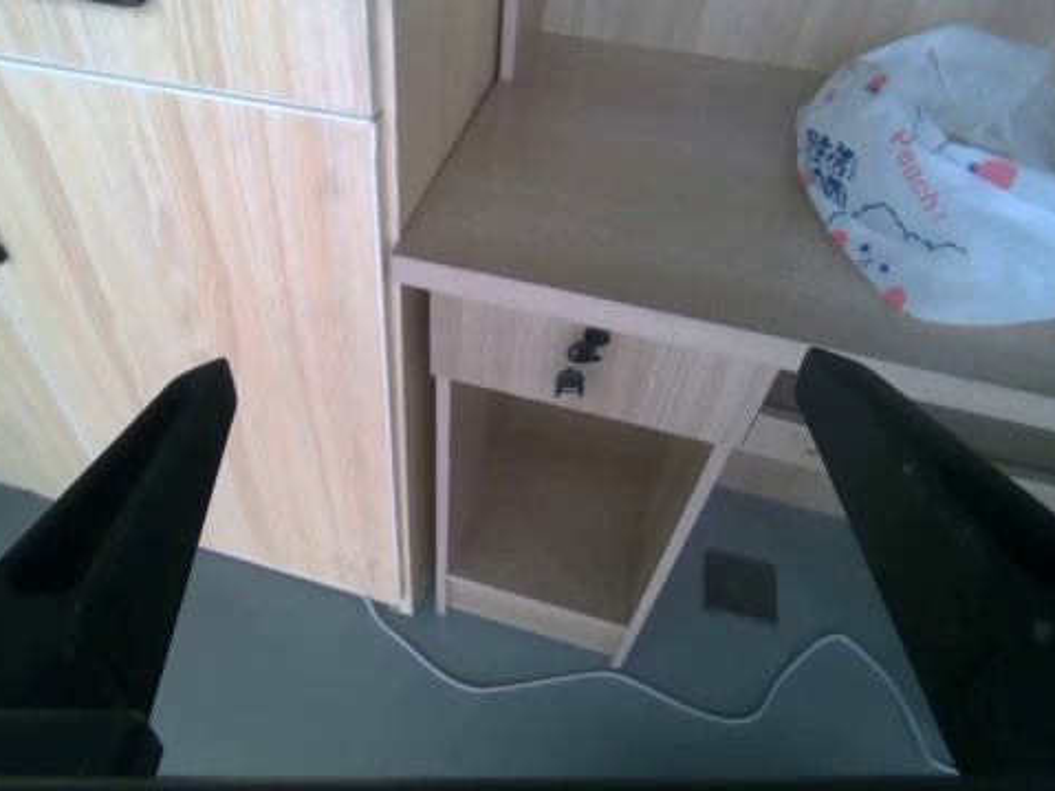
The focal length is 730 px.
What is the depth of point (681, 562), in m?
1.096
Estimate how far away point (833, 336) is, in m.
0.503
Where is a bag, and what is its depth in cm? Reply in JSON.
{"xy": [981, 219], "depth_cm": 48.1}
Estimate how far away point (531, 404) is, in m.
1.129
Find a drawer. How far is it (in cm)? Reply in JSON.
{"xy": [677, 388], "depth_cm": 57.5}
